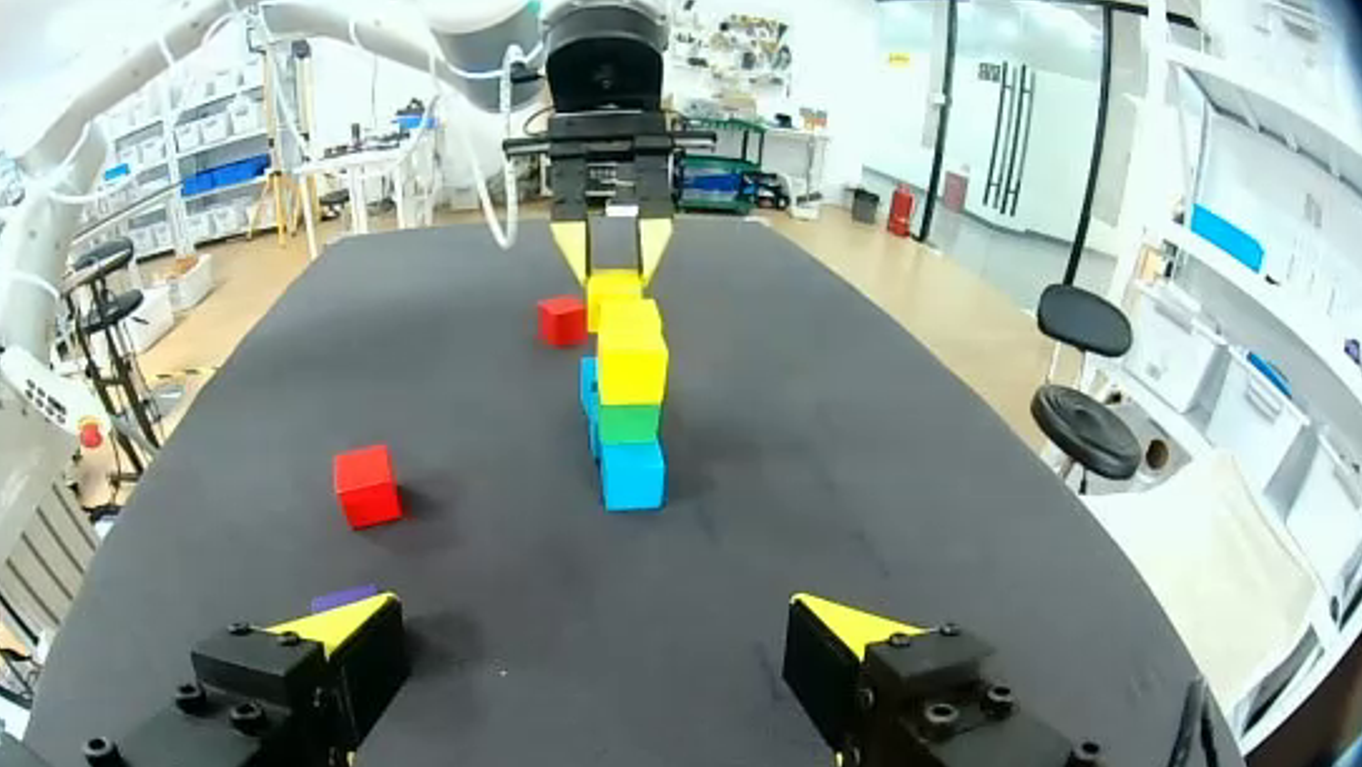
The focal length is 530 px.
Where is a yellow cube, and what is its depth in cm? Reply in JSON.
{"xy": [634, 358], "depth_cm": 24.4}
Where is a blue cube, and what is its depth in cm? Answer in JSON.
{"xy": [629, 466], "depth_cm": 27.0}
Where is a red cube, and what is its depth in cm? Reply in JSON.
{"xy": [365, 486], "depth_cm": 24.6}
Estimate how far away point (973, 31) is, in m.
2.586
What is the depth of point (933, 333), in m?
2.340
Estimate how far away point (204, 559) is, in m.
0.226
